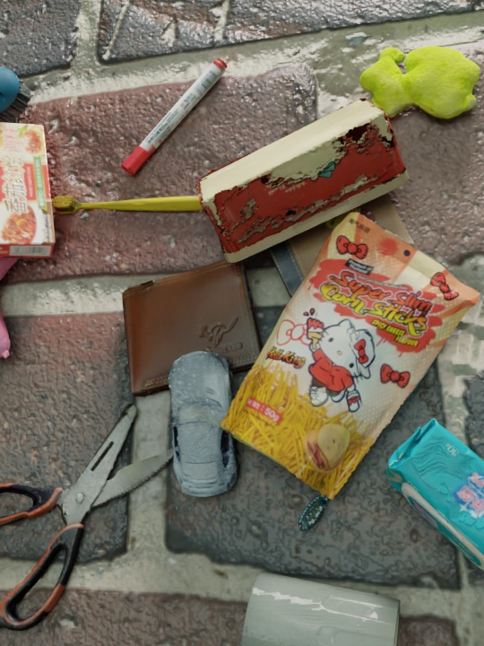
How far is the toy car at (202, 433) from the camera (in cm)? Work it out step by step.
Edges: (197, 351), (206, 497)
True size ≈ 12.2 cm
Apparent size = √((206 - 197)² + (497 - 351)²) = 146 px
Focal length ≈ 820 px
Depth = focal length × true size / apparent size = 820 × 12.2 / 146 = 68.5 cm
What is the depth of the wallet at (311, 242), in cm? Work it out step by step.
Edges: (279, 275), (401, 219)
True size ≈ 11.6 cm
Apparent size = √((401 - 279)² + (275 - 219)²) = 134 px
Depth = focal length × true size / apparent size = 820 × 11.6 / 134 = 71.0 cm
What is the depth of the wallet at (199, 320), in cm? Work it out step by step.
Edges: (126, 343), (253, 310)
True size ≈ 11.7 cm
Apparent size = √((253 - 126)² + (343 - 310)²) = 131 px
Depth = focal length × true size / apparent size = 820 × 11.7 / 131 = 73.2 cm
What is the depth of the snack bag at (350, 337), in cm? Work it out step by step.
Edges: (416, 247), (277, 462)
True size ≈ 20.4 cm
Apparent size = √((416 - 277)² + (462 - 247)²) = 256 px
Depth = focal length × true size / apparent size = 820 × 20.4 / 256 = 65.3 cm
